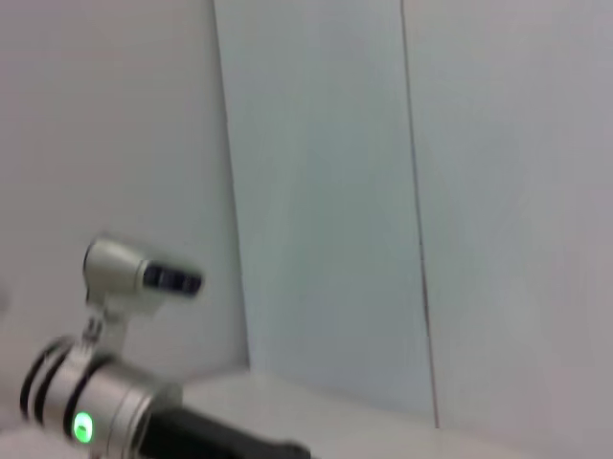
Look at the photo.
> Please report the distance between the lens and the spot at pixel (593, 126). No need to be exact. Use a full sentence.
The spot at pixel (593, 126) is at a depth of 497 millimetres.
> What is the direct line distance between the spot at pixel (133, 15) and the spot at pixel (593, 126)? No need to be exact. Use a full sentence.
Measured in 3D, the distance from the spot at pixel (133, 15) to the spot at pixel (593, 126) is 602 millimetres.
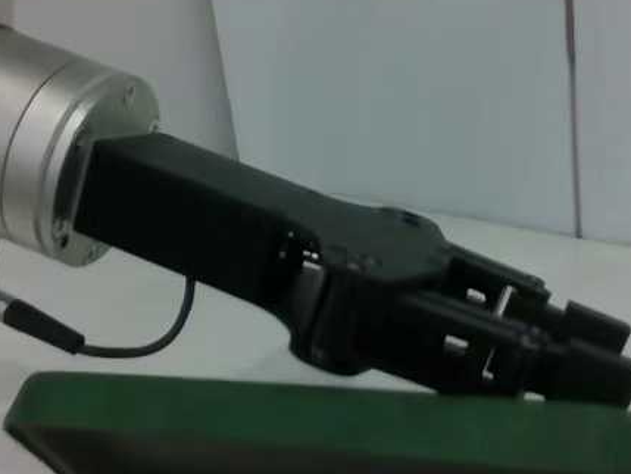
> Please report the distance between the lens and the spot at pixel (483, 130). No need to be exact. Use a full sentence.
The spot at pixel (483, 130) is at a depth of 600 millimetres.
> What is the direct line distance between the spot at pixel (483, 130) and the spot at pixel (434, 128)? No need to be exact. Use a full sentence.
Measured in 3D, the distance from the spot at pixel (483, 130) to the spot at pixel (434, 128) is 45 millimetres.
